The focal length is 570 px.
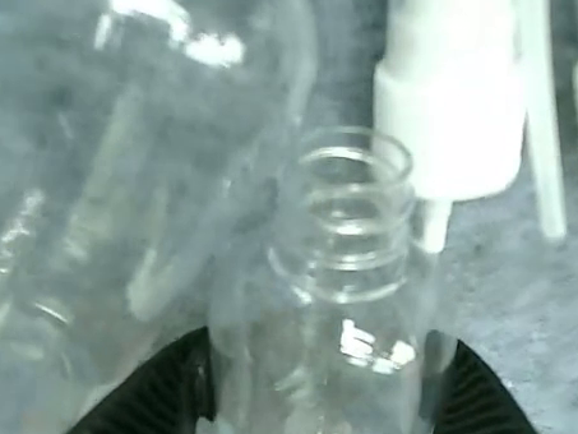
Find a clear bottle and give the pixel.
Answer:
(338, 315)

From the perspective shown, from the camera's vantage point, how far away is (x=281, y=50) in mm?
93

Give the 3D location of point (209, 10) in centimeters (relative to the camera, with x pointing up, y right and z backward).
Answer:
(3.1, -1.2, -8.9)

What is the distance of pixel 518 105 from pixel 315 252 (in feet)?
0.132

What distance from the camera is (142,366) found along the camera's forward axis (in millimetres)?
108

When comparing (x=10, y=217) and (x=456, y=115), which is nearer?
(x=456, y=115)

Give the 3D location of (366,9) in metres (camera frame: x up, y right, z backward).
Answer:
(0.032, 0.012, -0.089)

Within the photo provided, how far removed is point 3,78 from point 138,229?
0.035 metres

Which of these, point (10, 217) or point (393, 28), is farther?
point (10, 217)

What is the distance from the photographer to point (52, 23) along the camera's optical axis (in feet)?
0.296

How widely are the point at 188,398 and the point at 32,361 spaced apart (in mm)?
54

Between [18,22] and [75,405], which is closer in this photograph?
[18,22]

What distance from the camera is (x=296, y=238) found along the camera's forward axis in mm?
102

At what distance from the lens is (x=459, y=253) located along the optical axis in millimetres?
118

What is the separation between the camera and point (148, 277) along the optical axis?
122mm

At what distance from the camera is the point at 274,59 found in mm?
94

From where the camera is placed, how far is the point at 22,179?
0.352 feet

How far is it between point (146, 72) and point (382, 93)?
39 mm
